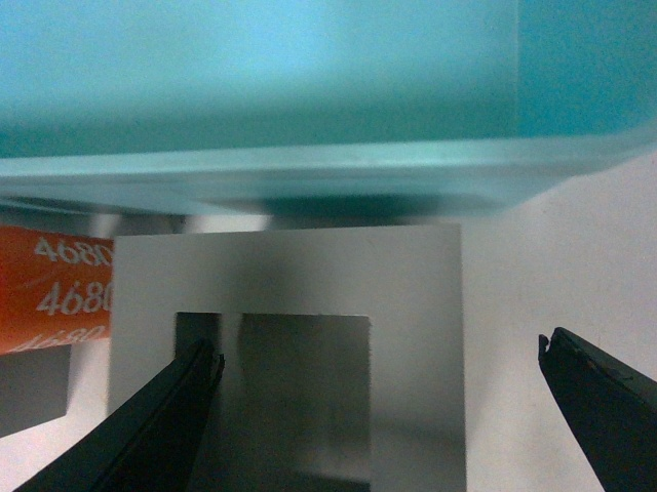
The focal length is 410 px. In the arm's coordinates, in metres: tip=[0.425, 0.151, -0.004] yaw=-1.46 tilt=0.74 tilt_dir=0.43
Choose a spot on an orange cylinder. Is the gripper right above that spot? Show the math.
Orange cylinder: pixel (55, 276)
Spot straight below the gripper: (361, 342)
Gap right in the picture ~ -0.112 m
Gap up in the picture ~ 0.019 m
Picture right, in the arm's axes = (cos(yaw), sin(yaw)) = (cos(-1.46), sin(-1.46)) = (0.111, -0.994)
Picture up, in the arm's axes = (-sin(yaw), cos(yaw)) = (0.994, 0.111)
Move = gap right * picture right + gap up * picture up = -0.112 * (0.111, -0.994) + 0.019 * (0.994, 0.111) = (0.006, 0.113) m
Target = tip + move = (0.425, 0.151) + (0.006, 0.113) = (0.431, 0.264) m
Length of the move = sqrt(0.006**2 + 0.113**2) = 0.113 m
Lined up (within 0.02 m)? 0.113 >= 0.02, so no
